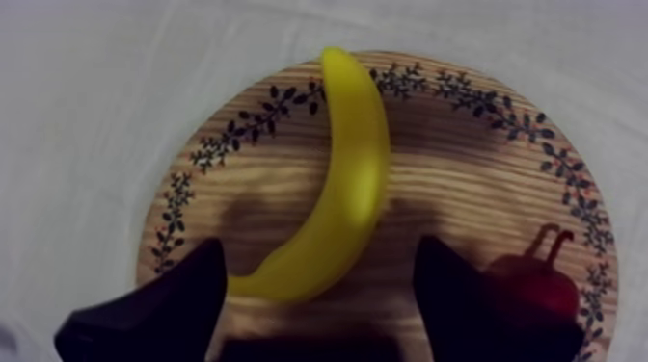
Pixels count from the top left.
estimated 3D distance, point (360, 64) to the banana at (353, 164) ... 5.7 cm
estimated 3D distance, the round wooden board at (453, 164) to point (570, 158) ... 7.2 cm
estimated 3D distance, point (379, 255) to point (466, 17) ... 15.7 cm
